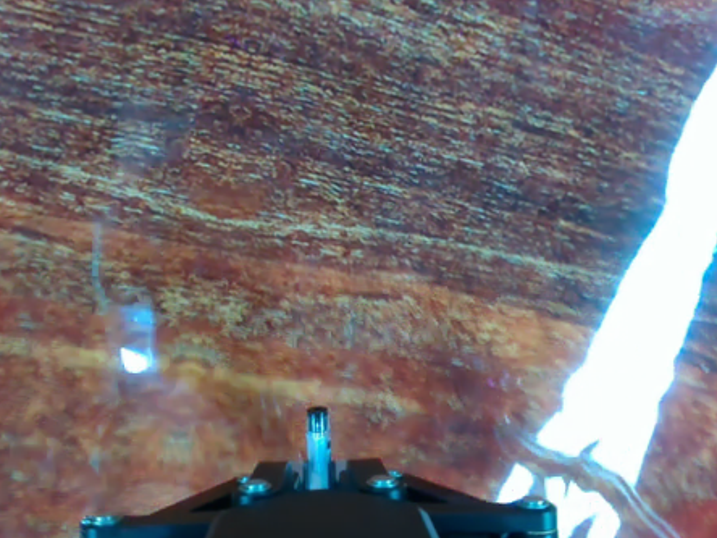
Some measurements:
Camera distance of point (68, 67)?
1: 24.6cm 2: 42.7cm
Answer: 1
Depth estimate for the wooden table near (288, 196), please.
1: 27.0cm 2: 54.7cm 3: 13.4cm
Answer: 1
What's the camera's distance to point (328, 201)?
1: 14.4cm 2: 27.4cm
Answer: 2
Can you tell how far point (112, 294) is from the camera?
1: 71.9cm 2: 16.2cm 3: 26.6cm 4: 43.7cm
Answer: 3
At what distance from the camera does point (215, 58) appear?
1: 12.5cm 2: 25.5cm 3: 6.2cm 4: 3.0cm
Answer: 2
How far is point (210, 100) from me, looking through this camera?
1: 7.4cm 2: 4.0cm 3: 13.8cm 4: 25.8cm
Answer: 4
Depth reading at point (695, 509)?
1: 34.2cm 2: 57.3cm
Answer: 1
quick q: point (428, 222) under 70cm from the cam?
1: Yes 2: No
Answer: 1
